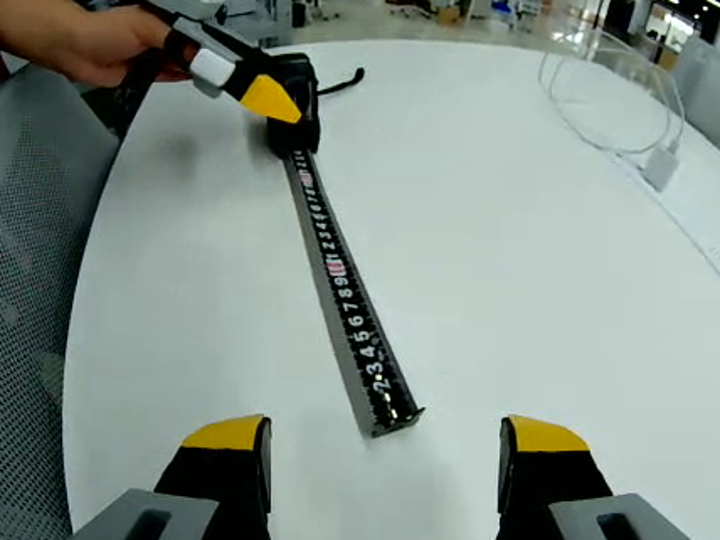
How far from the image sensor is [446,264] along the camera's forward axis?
0.24 m

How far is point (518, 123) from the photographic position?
0.38 m

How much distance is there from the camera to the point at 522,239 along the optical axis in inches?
10.06

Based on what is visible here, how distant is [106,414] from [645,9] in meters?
6.44

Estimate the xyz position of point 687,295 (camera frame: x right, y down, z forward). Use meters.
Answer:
(0.296, 0.031, 0.223)

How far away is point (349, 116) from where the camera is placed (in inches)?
14.10

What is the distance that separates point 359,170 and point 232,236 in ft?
0.40

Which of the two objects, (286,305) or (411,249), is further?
(411,249)

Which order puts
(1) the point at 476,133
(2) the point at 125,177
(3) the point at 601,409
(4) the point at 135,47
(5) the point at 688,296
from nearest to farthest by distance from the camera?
1. (3) the point at 601,409
2. (4) the point at 135,47
3. (5) the point at 688,296
4. (2) the point at 125,177
5. (1) the point at 476,133

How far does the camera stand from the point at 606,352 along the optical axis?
194 mm

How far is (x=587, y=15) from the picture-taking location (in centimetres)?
347.8

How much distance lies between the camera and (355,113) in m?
0.36

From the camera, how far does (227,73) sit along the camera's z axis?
0.708 feet

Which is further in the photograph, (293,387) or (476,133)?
(476,133)

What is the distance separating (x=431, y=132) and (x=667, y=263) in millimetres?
279

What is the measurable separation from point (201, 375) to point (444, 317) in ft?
0.48

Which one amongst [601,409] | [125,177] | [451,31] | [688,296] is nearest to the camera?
[601,409]

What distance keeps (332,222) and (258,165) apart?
105mm

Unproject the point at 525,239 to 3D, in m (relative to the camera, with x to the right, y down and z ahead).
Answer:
(0.129, -0.022, 0.256)

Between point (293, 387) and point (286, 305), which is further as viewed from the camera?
point (286, 305)

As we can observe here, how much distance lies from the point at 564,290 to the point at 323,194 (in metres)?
0.19

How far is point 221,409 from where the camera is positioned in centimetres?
16.8

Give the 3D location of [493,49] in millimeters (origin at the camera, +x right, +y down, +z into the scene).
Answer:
(278, -465, 611)
